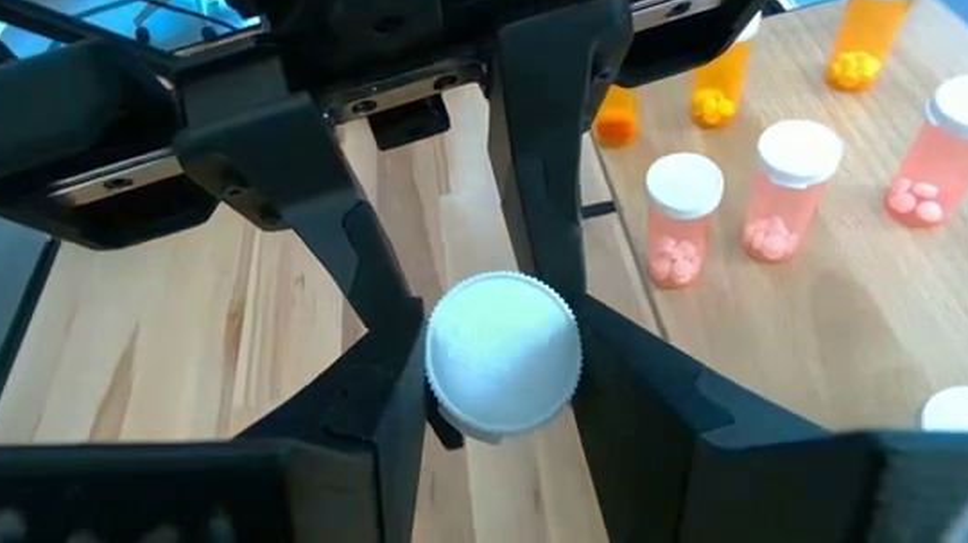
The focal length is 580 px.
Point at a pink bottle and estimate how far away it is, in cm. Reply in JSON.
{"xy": [682, 178], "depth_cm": 21.1}
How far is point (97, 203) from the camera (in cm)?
13.8
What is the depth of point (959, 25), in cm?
29.4
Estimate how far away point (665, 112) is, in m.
0.310
